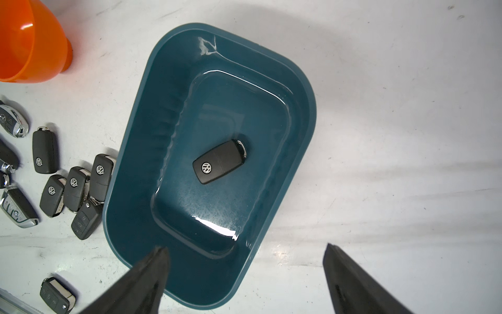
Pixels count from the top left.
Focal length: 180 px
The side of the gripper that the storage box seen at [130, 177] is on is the left.
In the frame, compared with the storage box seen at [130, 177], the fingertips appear lower.
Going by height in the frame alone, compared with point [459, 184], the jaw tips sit lower.
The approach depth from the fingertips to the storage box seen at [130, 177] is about 4.4 inches.
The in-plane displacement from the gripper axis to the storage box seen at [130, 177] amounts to 5.3 inches left and 0.9 inches down.
